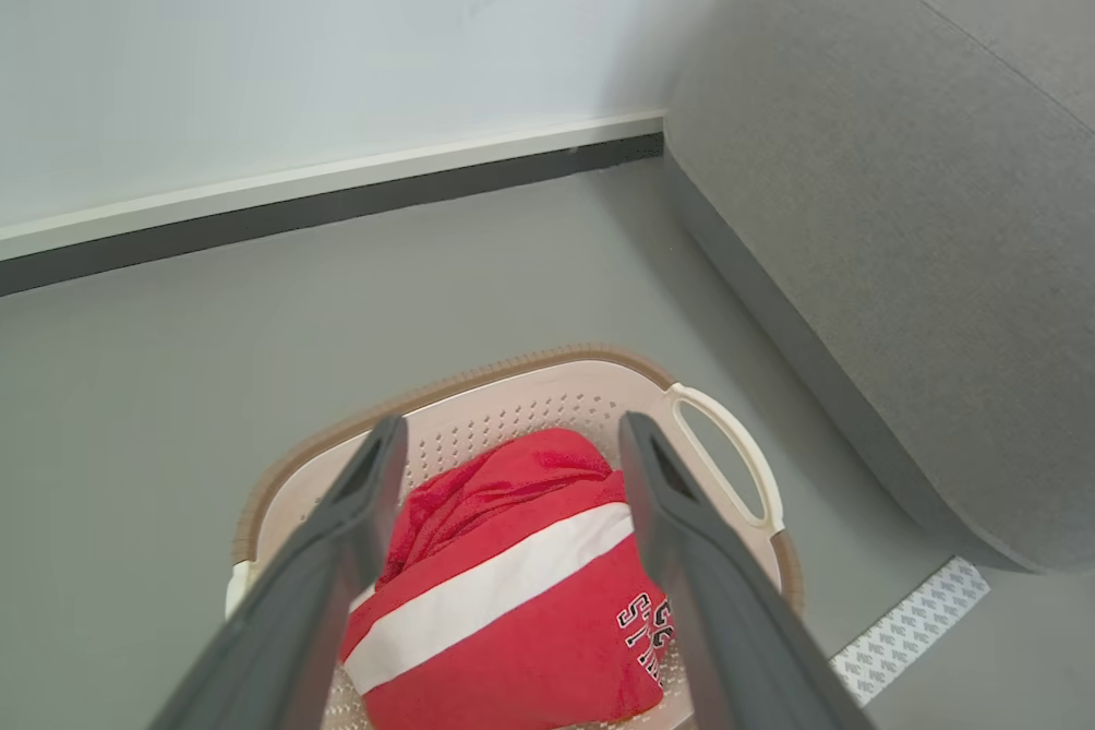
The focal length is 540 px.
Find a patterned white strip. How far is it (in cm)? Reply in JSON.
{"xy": [909, 626], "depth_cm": 42.7}
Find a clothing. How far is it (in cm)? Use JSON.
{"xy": [506, 589], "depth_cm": 32.4}
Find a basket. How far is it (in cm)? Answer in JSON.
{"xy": [527, 399], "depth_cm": 38.0}
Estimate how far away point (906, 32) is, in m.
0.35
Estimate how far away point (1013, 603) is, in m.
0.45
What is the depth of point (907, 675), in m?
0.41
